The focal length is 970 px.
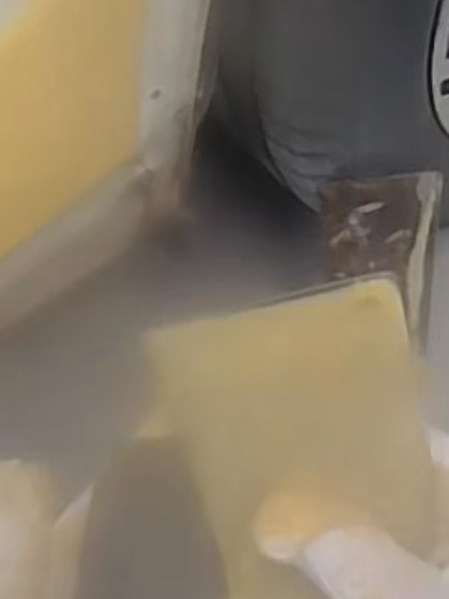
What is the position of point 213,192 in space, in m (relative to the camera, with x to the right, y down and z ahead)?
(-0.009, -0.099, 0.914)

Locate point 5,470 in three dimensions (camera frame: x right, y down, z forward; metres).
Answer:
(-0.046, 0.036, 0.213)

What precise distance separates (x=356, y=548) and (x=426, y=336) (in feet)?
1.900

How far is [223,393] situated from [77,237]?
296mm

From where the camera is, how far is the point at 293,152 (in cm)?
65.2

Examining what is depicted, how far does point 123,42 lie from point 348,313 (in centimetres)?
24.5

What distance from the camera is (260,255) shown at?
0.936 m

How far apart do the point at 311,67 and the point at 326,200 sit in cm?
13.5

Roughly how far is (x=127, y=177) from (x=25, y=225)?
69 millimetres

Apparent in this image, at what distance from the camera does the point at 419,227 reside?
29.02 inches

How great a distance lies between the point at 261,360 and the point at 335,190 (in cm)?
44.9

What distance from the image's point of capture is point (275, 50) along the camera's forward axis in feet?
1.954

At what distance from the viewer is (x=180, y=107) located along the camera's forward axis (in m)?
0.533

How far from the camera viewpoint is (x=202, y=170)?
90.0 cm

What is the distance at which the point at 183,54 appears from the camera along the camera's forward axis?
497mm

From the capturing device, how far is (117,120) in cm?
49.2

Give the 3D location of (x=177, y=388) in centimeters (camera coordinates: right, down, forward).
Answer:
(-1.3, 2.6, 28.5)

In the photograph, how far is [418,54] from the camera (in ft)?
2.107

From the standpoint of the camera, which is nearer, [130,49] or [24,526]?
[24,526]
